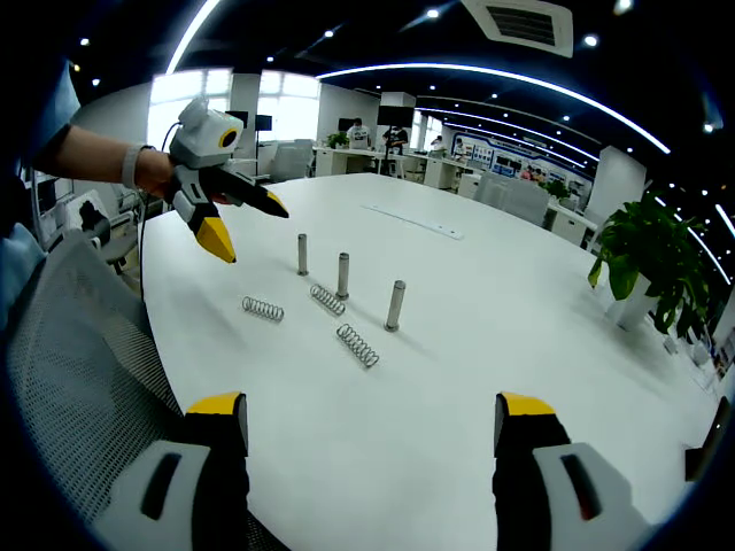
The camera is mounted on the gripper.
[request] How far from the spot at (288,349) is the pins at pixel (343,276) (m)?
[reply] Around 0.109 m
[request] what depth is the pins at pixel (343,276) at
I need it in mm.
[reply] Around 287 mm
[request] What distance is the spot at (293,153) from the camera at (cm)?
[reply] Around 234.8 cm
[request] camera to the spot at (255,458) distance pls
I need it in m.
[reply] Around 0.128 m
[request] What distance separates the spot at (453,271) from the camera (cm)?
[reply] Around 40.0 cm
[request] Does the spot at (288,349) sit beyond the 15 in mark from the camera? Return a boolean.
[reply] False
